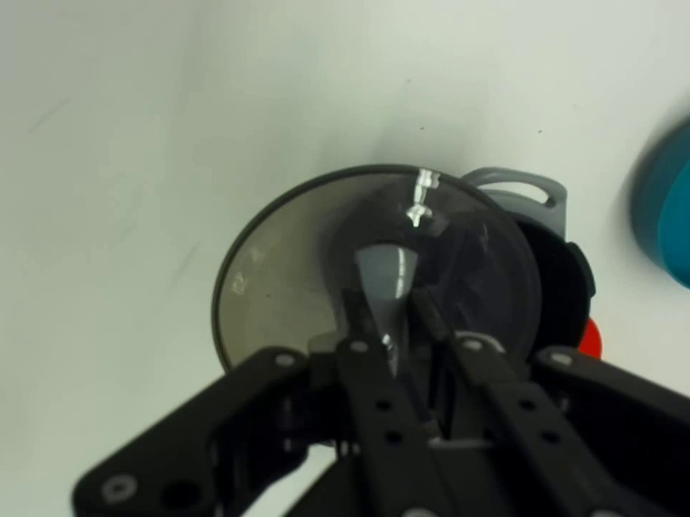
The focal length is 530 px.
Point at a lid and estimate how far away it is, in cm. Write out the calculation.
Location: (384, 230)
Endpoints: (221, 269), (532, 258)
Apparent span = sqrt((532 - 221)**2 + (269 - 258)**2) = 311 px
Physical span ~ 10.8 cm
Distance = focal length * physical span / apparent span = 530 * 10.8 / 311 = 18.4 cm
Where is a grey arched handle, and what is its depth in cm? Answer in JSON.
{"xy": [548, 212], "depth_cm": 22.9}
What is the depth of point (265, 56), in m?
0.266
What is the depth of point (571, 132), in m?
0.293
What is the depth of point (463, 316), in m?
0.188
